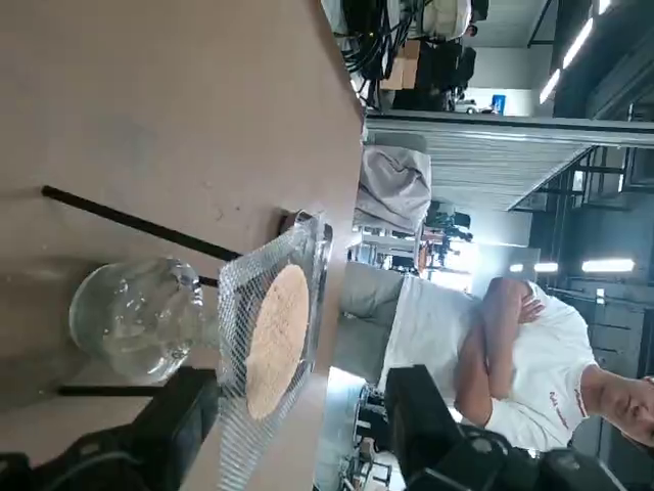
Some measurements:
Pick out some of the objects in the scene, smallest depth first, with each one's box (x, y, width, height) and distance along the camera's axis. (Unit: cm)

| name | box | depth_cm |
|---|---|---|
| wire mesh | [218, 218, 105, 273] | 16.2 |
| beige round disc | [245, 265, 64, 154] | 20.7 |
| gray cloth | [333, 262, 71, 121] | 121.3 |
| gray cloth | [355, 145, 76, 88] | 169.2 |
| cardboard box | [380, 40, 40, 50] | 255.7 |

